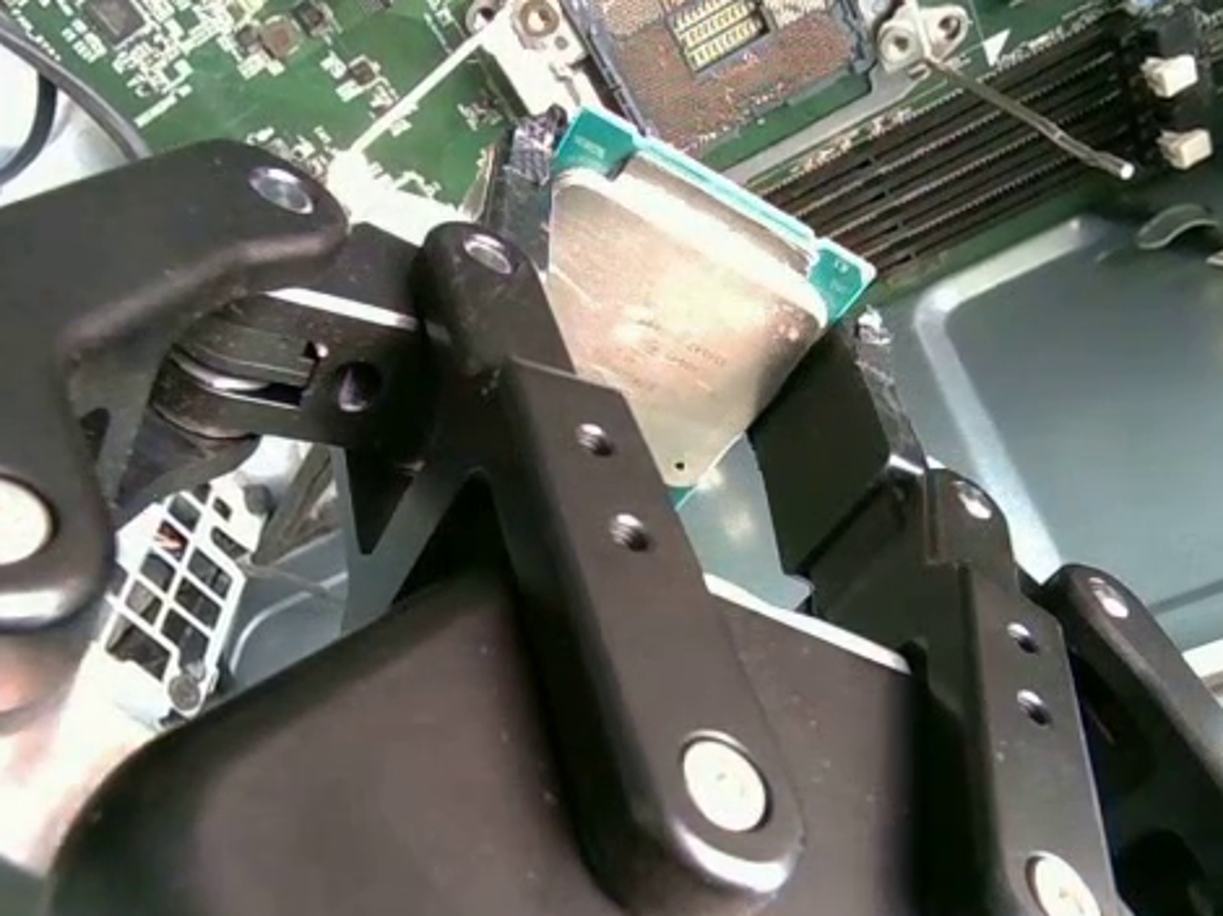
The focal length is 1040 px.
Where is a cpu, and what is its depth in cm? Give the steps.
Position in the image: (688, 300)
Edges: (551, 185), (779, 383)
Span in the image = √((779 − 551)² + (383 − 185)²) = 302 px
Actual span ≈ 3.6 cm
Depth = focal length × actual span / span in the image = 1040 × 3.6 / 302 = 12.4 cm
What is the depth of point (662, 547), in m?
0.072
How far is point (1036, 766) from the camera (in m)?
0.073
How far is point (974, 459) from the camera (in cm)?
24.1
